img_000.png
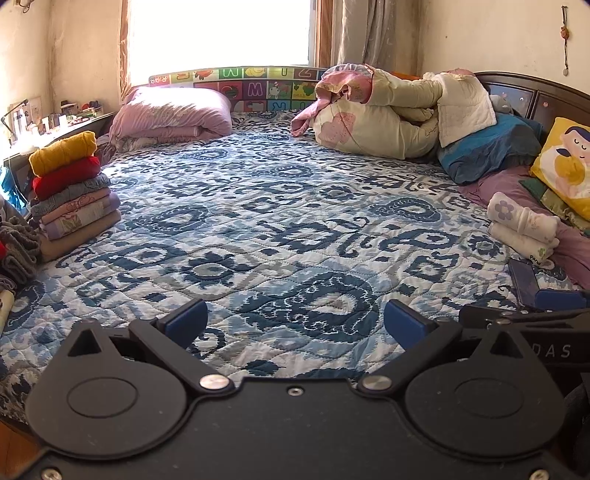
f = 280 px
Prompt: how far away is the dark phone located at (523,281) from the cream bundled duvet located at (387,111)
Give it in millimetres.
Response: 798 millimetres.

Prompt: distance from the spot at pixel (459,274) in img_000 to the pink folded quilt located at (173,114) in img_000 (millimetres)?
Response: 1347 millimetres.

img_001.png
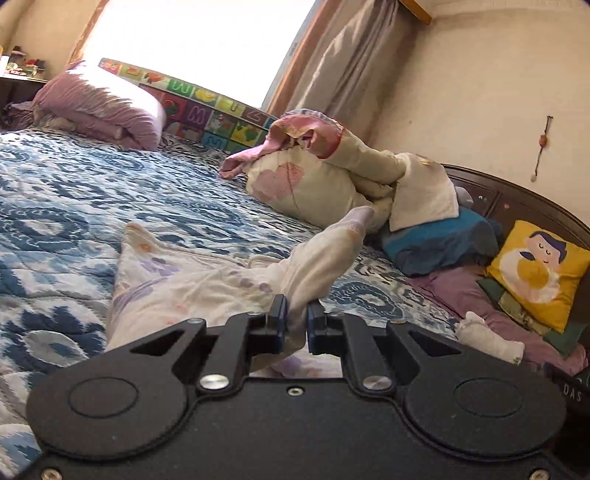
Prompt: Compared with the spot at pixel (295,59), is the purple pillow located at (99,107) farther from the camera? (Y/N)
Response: N.

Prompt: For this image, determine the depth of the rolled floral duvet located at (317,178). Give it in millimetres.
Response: 904 millimetres.

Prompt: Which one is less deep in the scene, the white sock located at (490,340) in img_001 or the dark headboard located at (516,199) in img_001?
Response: The white sock.

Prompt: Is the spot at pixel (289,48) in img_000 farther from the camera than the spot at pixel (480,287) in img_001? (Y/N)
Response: Y.

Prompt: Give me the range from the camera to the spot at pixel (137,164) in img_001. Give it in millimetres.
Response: 760 millimetres.

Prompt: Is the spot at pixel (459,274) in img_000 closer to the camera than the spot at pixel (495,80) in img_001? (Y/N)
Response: Y.

